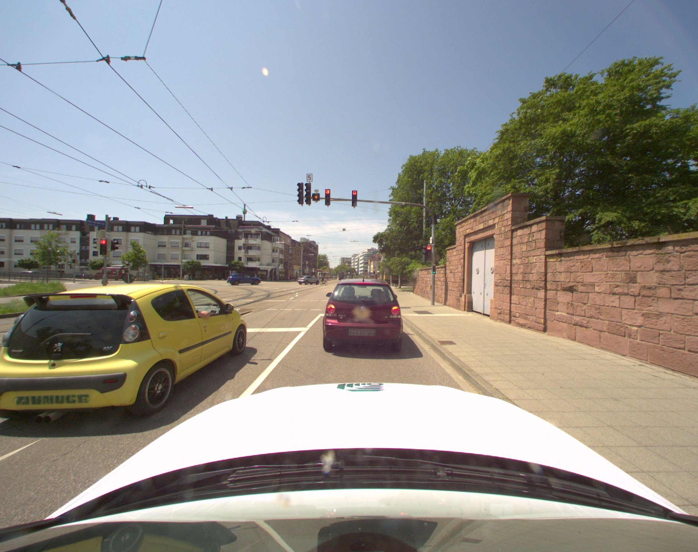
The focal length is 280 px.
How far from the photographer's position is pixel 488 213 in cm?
983

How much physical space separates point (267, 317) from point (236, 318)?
4998 mm

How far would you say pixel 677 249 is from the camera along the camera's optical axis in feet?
13.0

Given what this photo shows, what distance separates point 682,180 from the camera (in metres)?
12.7

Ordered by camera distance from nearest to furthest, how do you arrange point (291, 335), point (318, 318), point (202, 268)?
1. point (291, 335)
2. point (318, 318)
3. point (202, 268)

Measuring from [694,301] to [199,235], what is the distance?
244 feet

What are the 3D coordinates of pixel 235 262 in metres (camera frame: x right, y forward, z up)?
(-26.40, 66.97, 3.22)

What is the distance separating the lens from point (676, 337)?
398cm

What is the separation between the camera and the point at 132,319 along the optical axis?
3.14 metres

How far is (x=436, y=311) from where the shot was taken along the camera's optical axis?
11.9m

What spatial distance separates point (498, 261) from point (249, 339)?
25.4 ft

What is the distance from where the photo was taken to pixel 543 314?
686cm

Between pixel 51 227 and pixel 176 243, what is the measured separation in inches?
998

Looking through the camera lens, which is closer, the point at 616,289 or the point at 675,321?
the point at 675,321

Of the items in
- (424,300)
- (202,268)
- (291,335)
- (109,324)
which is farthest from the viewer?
(202,268)

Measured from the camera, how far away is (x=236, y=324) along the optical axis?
543 cm

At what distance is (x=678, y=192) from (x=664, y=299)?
10349 millimetres

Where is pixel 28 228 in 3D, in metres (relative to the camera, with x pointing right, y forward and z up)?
(-69.91, 64.03, 10.23)

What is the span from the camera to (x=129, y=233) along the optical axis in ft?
208

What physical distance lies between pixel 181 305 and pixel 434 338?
508cm

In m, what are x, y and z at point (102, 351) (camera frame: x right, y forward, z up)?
(-2.45, 2.90, -0.74)

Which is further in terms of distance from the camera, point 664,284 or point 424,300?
point 424,300

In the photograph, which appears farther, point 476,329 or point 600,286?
point 476,329
